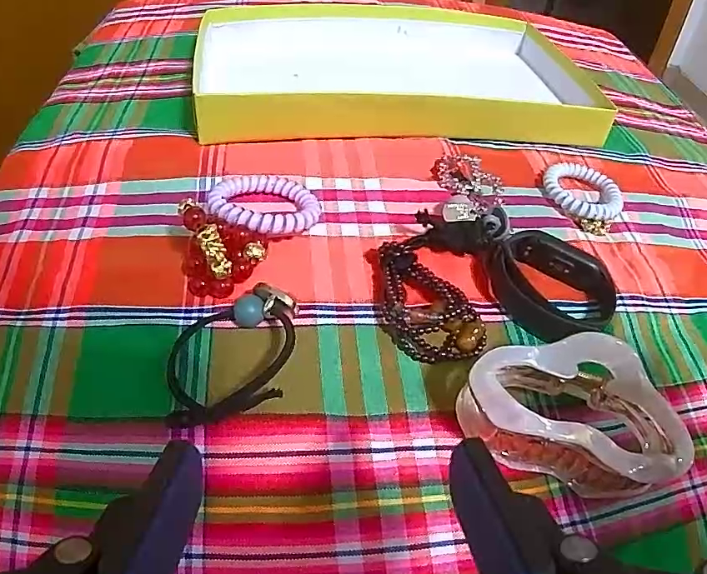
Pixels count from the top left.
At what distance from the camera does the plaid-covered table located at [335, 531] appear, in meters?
About 0.159 meters.

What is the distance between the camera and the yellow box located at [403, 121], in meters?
About 0.295 meters.

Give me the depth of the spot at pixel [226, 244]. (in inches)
About 8.5 inches.

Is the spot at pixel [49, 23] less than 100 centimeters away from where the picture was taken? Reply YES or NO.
YES.

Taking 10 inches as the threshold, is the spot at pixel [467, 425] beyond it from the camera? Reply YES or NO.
NO.

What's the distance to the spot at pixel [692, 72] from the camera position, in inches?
About 66.5 inches.

